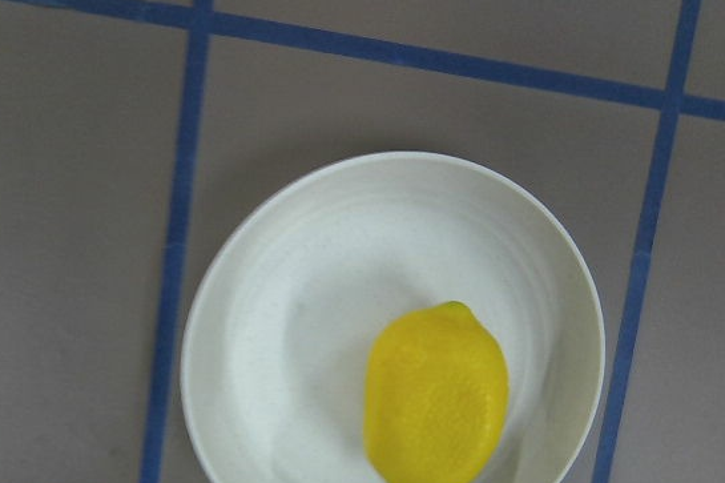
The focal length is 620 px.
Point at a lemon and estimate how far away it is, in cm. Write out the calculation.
Pixel: (436, 389)
Endpoints: (366, 401), (506, 408)
Size in the image = sqrt((506 - 366)^2 + (408 - 401)^2) = 140 px
Real size: about 5.9 cm
Distance from the camera = focal length * real size / size in the image = 620 * 5.9 / 140 = 26.1 cm
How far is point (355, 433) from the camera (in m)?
0.31
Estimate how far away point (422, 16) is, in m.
0.29
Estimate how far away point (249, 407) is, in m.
0.30
